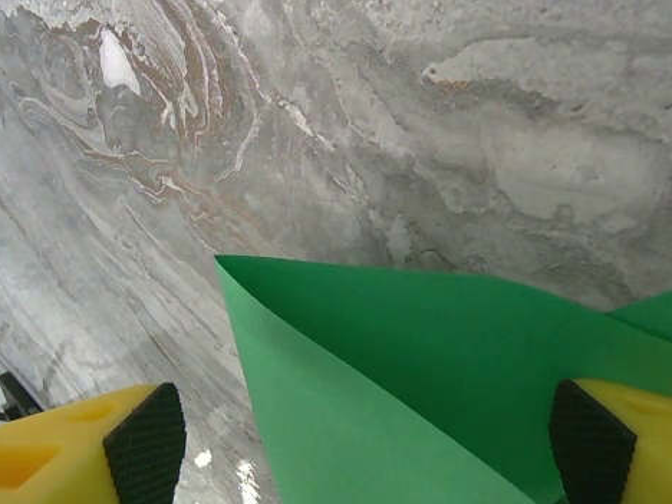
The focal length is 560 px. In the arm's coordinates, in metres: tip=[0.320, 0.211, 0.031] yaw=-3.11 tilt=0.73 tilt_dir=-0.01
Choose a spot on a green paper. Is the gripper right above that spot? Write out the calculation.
Green paper: pixel (402, 384)
Where the gripper would land: (410, 373)
Offset right in the image ≈ -0.001 m
Offset up in the image ≈ -0.003 m
Image right, in the arm's axes = (cos(yaw), sin(yaw)) = (cos(-3.11), sin(-3.11)) = (-1.000, -0.032)
Image up, in the arm's axes = (-sin(yaw), cos(yaw)) = (0.032, -1.000)
Move = offset right * image right + offset up * image up = -0.001 * (-1.000, -0.032) + (-0.003) * (0.032, -1.000) = (0.001, 0.003) m
Goal = tip + move = (0.320, 0.211) + (0.001, 0.003) = (0.321, 0.214) m
Distance to move = sqrt(0.001^2 + 0.003^2) = 0.003 m
Lined up (within 0.02 m)? 0.003 < 0.02, so yes
